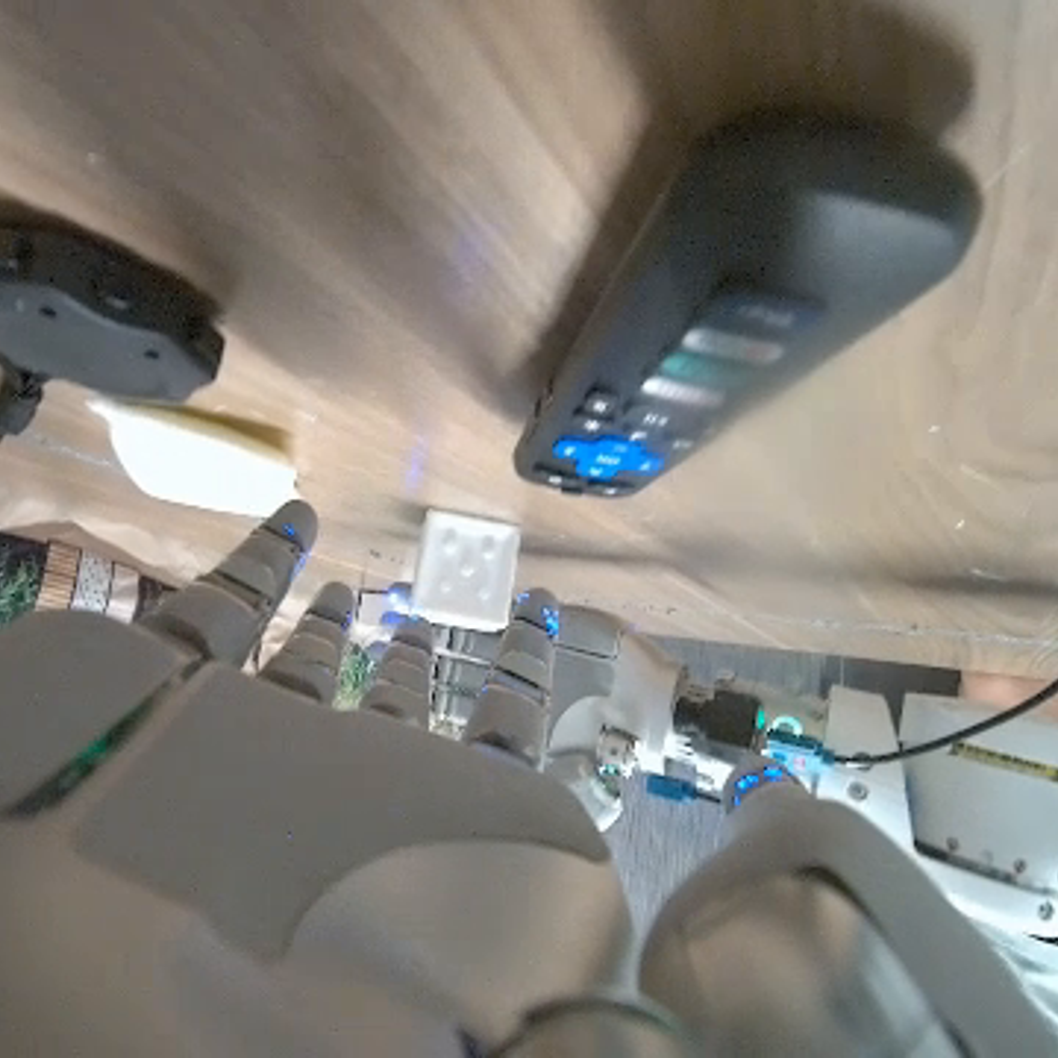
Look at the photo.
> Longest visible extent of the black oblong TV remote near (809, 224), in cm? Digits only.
8.2
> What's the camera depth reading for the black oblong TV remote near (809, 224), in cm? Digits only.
8.7
